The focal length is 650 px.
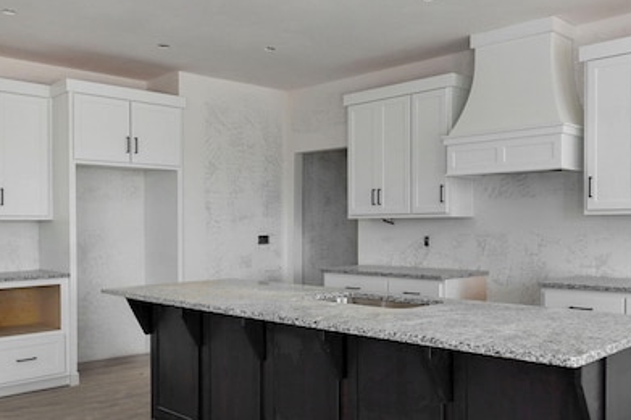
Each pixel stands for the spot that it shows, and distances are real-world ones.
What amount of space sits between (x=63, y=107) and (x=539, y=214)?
3.78 m

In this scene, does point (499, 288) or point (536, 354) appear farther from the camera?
point (499, 288)

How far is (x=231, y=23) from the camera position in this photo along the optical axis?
460 cm

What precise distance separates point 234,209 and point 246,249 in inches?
16.6

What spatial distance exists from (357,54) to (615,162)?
2285 mm

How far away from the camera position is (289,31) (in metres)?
4.77

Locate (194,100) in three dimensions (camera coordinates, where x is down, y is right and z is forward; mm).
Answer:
(-1009, -1117, 6185)

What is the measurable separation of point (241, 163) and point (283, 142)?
615 millimetres

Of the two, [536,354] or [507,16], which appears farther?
[507,16]

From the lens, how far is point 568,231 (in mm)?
4536

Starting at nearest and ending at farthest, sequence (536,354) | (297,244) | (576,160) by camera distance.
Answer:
(536,354)
(576,160)
(297,244)

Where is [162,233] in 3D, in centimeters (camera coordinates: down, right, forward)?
(22, -142, 618)

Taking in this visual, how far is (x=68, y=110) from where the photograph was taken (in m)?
5.26

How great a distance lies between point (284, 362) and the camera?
305 cm

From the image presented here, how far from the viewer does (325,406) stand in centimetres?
283

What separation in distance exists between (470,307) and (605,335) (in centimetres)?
78

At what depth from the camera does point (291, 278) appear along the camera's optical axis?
699cm

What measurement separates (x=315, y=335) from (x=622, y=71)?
2584 mm

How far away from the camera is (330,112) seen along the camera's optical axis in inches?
254

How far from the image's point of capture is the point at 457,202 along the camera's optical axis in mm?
5052

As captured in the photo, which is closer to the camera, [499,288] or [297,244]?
[499,288]

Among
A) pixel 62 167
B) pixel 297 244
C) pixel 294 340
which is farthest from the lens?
pixel 297 244

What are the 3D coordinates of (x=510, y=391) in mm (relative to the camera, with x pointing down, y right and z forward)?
(630, 678, 2204)
